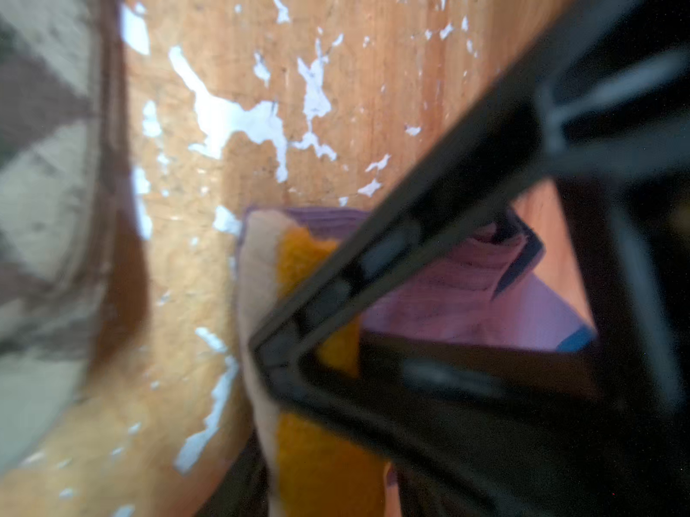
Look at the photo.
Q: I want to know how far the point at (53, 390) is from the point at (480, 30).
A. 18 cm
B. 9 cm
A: A. 18 cm
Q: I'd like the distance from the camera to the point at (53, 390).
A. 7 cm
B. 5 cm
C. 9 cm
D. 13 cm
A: B. 5 cm
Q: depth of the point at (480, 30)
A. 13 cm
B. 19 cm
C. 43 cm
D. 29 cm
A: A. 13 cm
